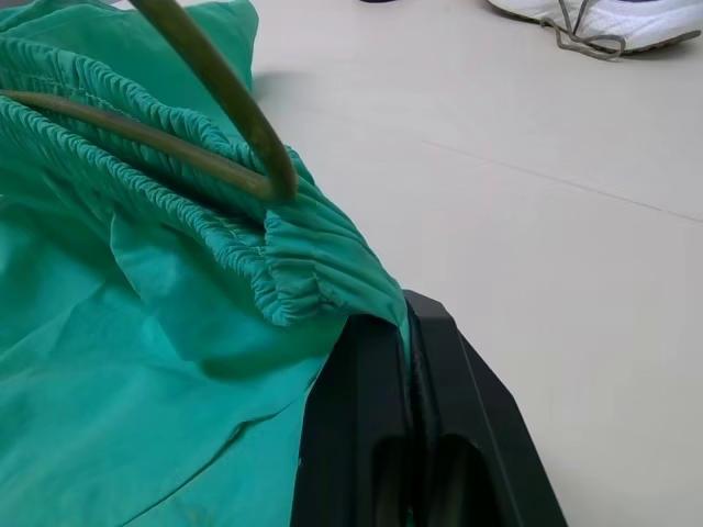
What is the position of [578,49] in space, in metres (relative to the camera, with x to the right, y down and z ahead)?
(0.227, -0.211, 0.420)

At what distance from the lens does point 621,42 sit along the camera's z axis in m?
0.399

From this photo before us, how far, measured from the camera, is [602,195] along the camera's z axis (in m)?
0.261

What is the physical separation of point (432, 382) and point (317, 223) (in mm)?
32

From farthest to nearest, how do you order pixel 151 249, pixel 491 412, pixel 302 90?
pixel 302 90
pixel 151 249
pixel 491 412

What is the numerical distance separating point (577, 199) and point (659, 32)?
9.97 inches

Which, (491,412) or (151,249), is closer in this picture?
(491,412)

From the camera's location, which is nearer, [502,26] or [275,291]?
[275,291]

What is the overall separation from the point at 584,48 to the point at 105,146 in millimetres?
469

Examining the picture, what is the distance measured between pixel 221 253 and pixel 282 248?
1.4cm

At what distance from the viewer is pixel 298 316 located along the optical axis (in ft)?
0.255

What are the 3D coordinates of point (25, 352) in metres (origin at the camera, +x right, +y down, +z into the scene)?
(-0.115, 0.032, 0.149)

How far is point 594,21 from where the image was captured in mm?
411

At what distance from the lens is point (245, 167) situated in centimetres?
7.6

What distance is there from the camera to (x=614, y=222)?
0.801 ft

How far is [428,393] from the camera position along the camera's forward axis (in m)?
0.064

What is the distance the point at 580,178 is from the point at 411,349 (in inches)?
10.09

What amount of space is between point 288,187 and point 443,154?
25.0 cm

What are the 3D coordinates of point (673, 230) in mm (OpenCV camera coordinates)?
(182, -18, 238)

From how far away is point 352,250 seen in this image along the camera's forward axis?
7.7 cm

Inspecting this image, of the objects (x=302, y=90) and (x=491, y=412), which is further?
(x=302, y=90)

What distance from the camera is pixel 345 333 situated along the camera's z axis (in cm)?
6.9

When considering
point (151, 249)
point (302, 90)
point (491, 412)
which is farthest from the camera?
point (302, 90)
